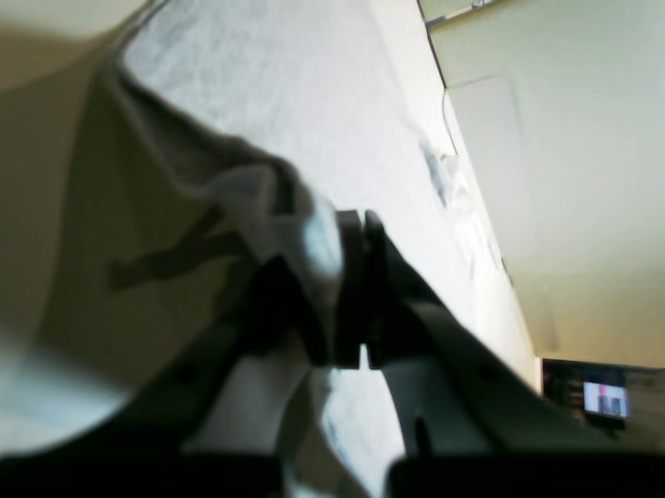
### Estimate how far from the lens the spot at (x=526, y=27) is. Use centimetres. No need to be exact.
54 cm or so.

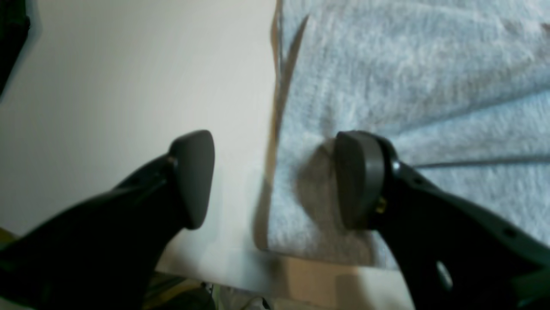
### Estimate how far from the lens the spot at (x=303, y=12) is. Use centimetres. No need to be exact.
14 cm or so.

